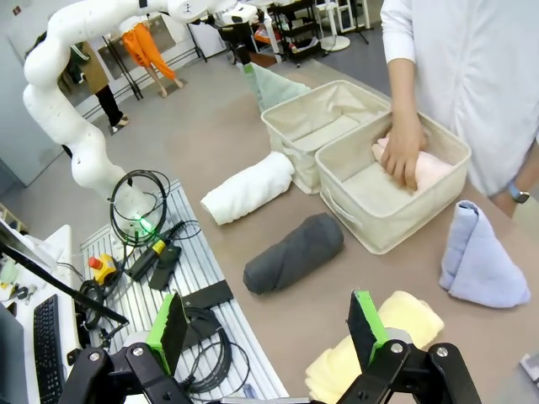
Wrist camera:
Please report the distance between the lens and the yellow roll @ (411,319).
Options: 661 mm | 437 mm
437 mm

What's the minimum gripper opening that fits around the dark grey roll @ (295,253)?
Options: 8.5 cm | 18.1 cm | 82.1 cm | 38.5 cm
8.5 cm

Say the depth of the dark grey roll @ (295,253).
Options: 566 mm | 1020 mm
566 mm

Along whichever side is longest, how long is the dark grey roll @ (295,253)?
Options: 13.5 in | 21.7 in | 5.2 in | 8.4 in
8.4 in

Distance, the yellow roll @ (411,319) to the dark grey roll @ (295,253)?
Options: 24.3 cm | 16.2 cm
24.3 cm

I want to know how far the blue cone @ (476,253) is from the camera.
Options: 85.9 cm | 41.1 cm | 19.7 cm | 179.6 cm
41.1 cm

